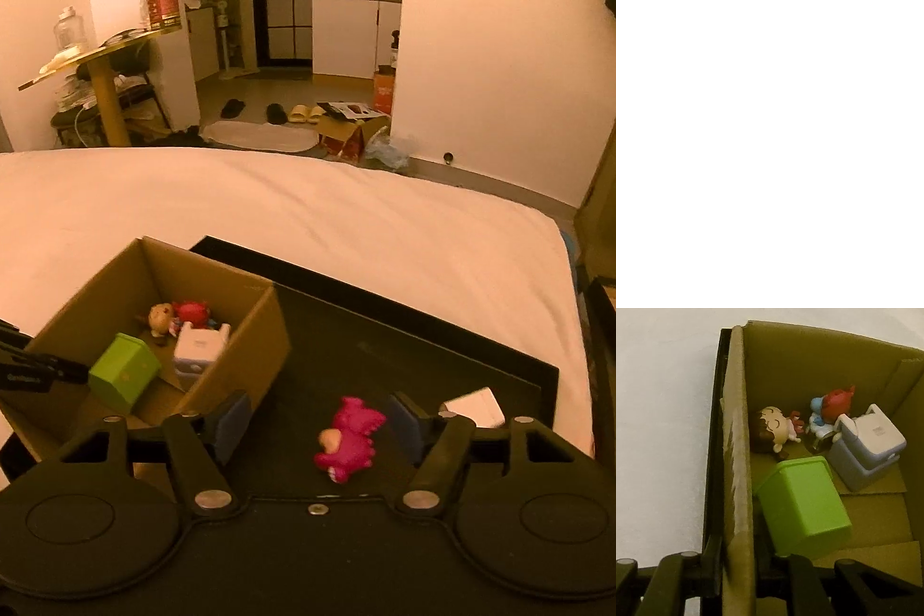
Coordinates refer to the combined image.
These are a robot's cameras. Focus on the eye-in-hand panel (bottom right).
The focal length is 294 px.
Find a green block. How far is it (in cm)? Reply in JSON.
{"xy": [803, 508], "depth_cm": 16.2}
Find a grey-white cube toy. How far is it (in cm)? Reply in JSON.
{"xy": [868, 448], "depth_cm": 18.9}
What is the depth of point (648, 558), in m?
0.199
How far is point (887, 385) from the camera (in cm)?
20.7
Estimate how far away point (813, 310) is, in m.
0.350
